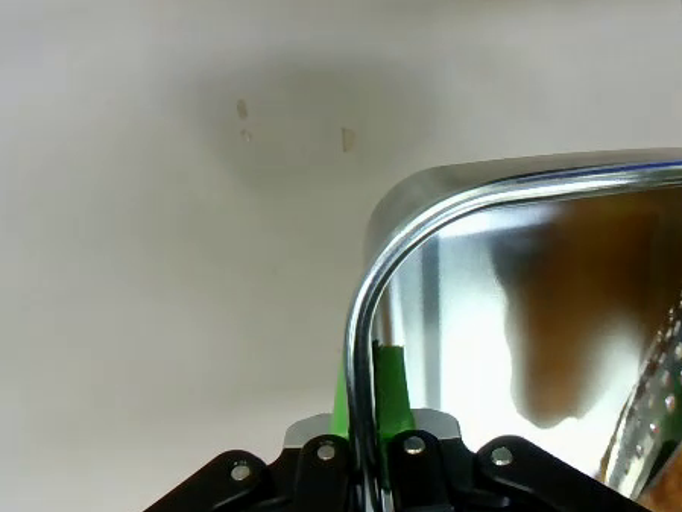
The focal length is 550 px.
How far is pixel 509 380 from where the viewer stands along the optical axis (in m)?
0.172

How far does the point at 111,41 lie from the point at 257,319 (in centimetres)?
17.7

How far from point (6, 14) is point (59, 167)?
0.092 meters

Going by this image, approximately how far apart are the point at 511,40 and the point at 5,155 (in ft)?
0.966

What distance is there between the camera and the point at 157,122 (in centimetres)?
27.5

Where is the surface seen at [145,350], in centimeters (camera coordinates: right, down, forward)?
(-11.9, 5.8, 31.8)

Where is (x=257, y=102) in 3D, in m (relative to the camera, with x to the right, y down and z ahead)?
(-0.044, -0.080, 0.280)

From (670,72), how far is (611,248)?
0.766ft

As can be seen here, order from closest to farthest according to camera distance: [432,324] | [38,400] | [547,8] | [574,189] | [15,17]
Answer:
[574,189] → [432,324] → [15,17] → [547,8] → [38,400]

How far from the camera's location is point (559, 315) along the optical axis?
16.5cm

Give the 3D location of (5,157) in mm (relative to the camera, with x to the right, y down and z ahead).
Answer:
(-189, -52, 267)

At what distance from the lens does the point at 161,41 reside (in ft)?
0.857

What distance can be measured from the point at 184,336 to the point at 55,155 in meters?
0.129

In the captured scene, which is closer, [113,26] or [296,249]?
[113,26]

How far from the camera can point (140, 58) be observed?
0.861ft

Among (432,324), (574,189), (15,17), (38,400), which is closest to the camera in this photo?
(574,189)

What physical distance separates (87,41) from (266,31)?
0.317 ft

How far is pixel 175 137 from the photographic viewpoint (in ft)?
0.917

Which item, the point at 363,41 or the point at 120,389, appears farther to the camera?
the point at 120,389

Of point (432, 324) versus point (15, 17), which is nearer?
point (432, 324)

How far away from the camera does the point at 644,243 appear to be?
0.519 ft

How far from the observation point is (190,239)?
299 millimetres

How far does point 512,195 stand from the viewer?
11.3 cm
